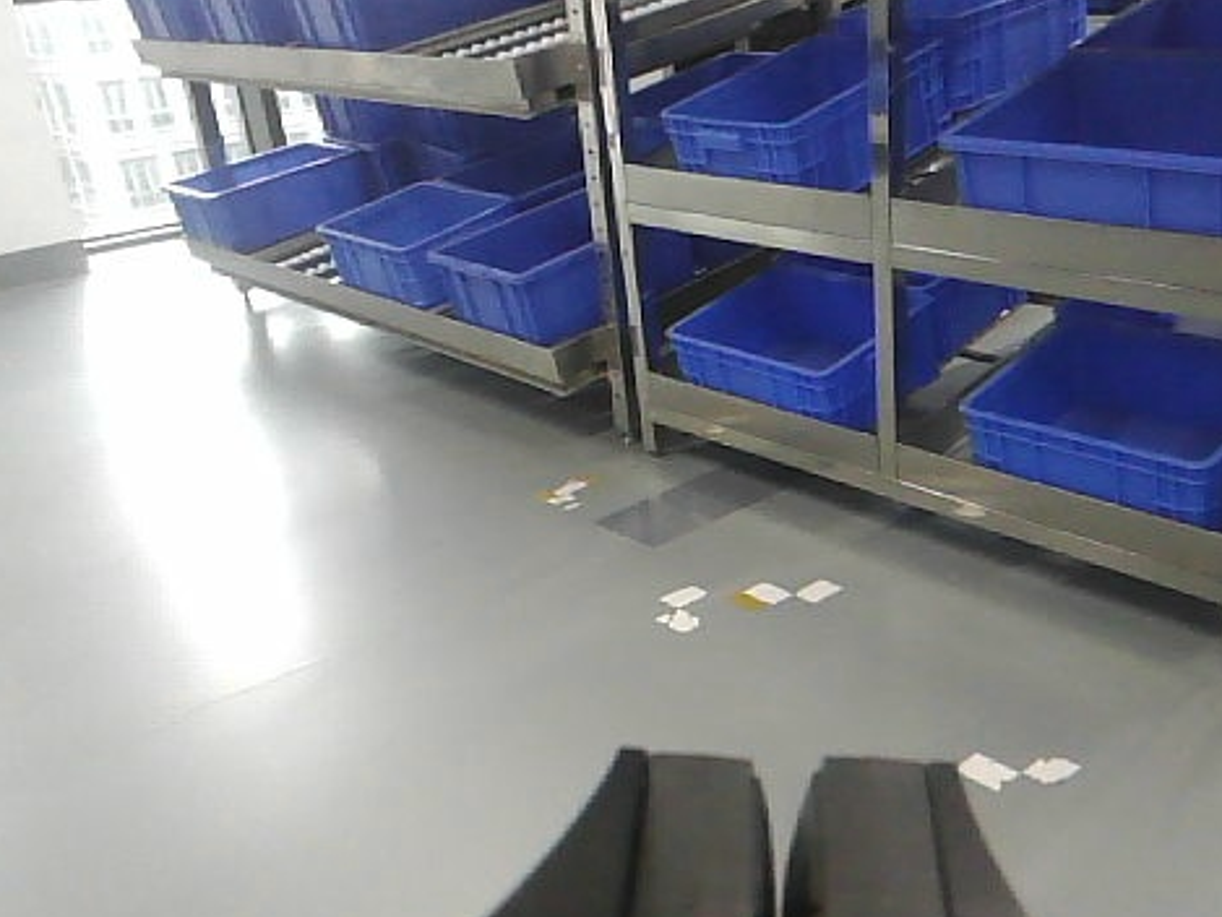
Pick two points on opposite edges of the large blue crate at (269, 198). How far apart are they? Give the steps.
Actual span ~ 50.7 cm
Edges: (186, 226), (371, 164)
Span in the image = sqrt((371 - 186)**2 + (226 - 164)**2) = 195 px
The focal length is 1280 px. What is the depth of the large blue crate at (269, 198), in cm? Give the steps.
Distance from the camera = focal length * actual span / span in the image = 1280 * 50.7 / 195 = 332.8 cm
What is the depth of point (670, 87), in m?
2.41
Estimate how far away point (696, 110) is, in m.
2.15
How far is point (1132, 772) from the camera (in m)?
1.54
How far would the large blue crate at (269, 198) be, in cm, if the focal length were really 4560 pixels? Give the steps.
Distance from the camera = focal length * actual span / span in the image = 4560 * 50.7 / 195 = 1185.6 cm
